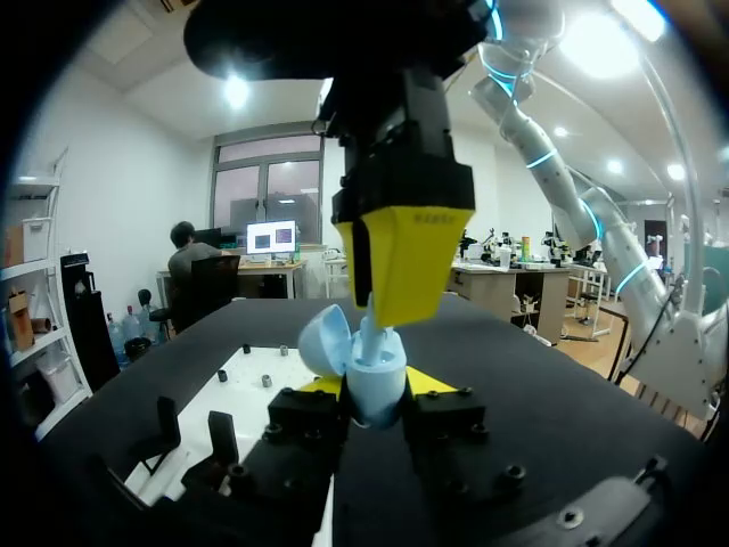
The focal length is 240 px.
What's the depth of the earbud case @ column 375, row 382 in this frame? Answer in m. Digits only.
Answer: 0.094
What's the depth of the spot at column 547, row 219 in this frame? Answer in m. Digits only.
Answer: 2.843
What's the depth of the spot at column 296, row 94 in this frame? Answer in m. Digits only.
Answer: 1.783
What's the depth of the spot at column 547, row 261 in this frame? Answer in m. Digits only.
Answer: 1.662
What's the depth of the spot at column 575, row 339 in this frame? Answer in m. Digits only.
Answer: 1.643
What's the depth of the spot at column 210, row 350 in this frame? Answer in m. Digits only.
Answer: 0.306
